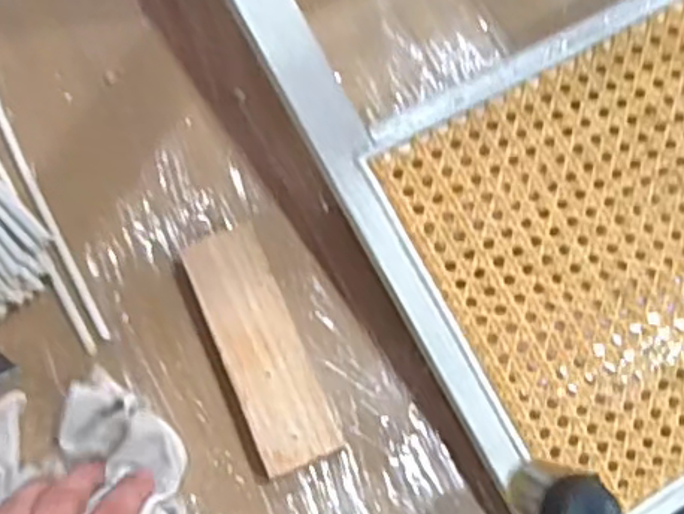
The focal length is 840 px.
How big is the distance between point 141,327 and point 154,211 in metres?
0.08

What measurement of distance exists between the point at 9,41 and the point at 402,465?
1.387ft

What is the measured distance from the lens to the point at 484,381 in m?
0.51

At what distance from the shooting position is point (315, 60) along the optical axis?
53.9cm

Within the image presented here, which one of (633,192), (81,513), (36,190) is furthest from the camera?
(36,190)

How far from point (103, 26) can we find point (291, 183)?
19.0 cm

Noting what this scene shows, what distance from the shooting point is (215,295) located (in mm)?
552

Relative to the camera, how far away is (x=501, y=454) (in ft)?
1.66

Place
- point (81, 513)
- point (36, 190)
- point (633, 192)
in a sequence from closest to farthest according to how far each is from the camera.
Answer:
point (81, 513), point (633, 192), point (36, 190)

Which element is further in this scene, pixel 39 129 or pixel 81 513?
pixel 39 129

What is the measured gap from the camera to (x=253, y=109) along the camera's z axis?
618 millimetres

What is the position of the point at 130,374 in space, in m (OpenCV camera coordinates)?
(-0.141, 0.079, 0.570)

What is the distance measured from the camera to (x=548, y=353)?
516 mm

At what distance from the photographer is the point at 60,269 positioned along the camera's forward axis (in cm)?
58.7

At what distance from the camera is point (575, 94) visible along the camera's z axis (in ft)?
1.80

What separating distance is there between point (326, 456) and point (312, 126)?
20.9 centimetres

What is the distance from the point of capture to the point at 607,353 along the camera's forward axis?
1.703 ft

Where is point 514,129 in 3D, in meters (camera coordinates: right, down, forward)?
(0.112, -0.082, 0.539)

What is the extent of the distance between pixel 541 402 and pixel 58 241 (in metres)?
0.34

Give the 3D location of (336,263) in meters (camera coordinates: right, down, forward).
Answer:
(-0.003, 0.005, 0.584)

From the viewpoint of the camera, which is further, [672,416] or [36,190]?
[36,190]

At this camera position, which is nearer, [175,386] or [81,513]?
[81,513]

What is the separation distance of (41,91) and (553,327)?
1.326 ft
